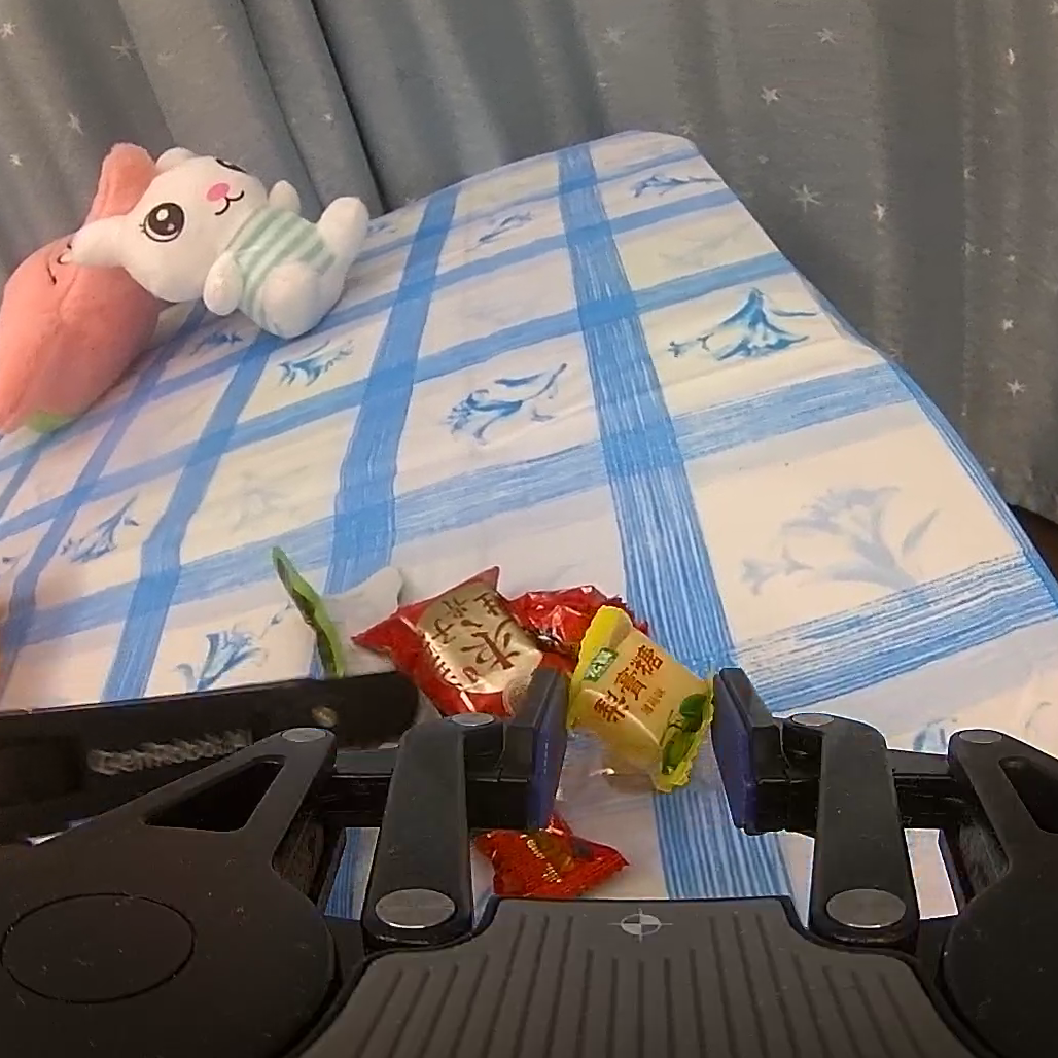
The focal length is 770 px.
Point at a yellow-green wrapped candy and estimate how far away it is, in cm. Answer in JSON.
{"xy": [635, 697], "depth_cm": 14.1}
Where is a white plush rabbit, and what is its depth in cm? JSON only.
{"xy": [220, 239], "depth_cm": 41.5}
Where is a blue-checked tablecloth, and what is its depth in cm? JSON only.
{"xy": [537, 450], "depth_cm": 30.9}
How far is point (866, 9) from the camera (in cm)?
58.6
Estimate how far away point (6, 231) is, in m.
0.589
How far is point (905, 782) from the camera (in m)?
0.085
